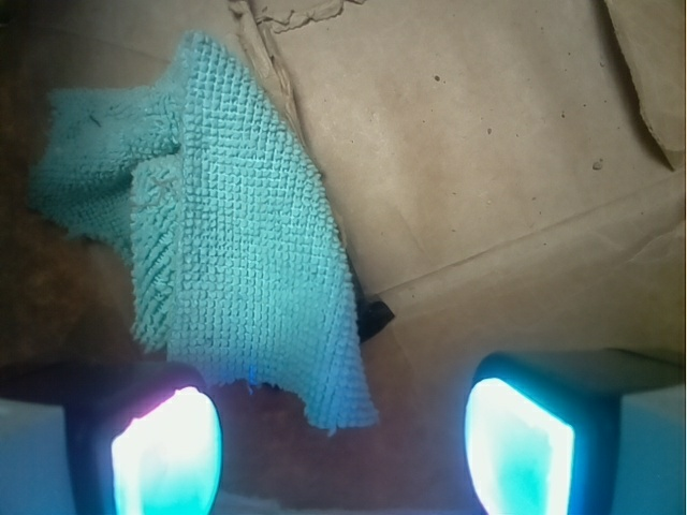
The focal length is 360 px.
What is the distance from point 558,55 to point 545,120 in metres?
0.023

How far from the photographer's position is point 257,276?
107 millimetres

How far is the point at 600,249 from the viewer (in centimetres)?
11.6

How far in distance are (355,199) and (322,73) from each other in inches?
1.88

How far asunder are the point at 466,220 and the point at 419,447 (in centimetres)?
8.9

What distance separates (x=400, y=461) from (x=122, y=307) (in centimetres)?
13.2

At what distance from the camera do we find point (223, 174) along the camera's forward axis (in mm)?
105

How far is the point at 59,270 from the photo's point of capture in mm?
152

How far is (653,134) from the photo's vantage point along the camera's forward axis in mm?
108

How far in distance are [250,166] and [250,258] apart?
0.027 m

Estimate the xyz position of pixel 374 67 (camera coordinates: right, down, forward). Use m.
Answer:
(0.017, -0.071, 0.126)

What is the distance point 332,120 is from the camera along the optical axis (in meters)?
0.130

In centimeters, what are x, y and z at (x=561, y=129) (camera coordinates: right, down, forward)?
(8.1, -4.6, 11.6)

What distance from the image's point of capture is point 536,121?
118mm

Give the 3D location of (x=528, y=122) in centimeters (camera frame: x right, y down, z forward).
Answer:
(7.0, -4.8, 11.8)

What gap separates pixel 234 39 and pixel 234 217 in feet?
0.240

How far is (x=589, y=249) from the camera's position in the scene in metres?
0.117

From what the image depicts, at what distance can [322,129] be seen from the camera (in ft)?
0.429
